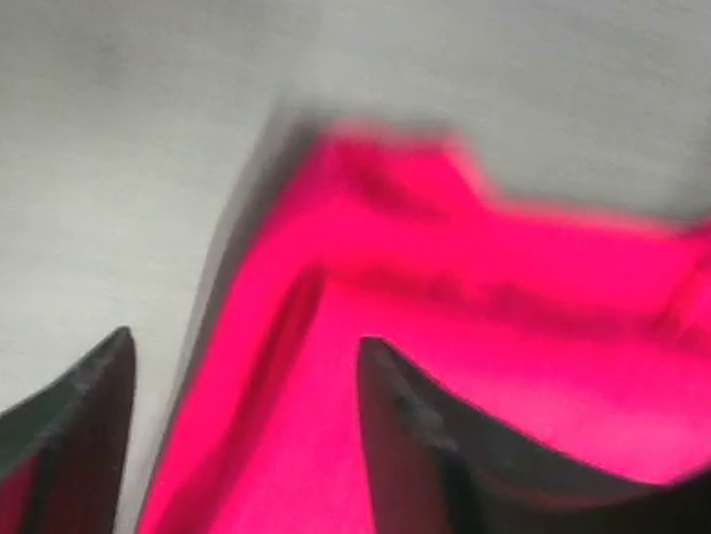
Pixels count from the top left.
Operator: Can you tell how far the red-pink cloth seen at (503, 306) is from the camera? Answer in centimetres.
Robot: roughly 25.1 centimetres
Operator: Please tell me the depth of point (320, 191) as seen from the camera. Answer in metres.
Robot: roughly 0.203 metres
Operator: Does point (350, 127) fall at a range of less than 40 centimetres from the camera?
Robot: yes
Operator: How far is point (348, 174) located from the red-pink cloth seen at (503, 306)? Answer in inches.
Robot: roughly 3.2 inches
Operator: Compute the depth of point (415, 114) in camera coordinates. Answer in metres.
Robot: roughly 0.224 metres
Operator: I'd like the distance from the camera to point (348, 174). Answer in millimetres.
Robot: roughly 204 millimetres
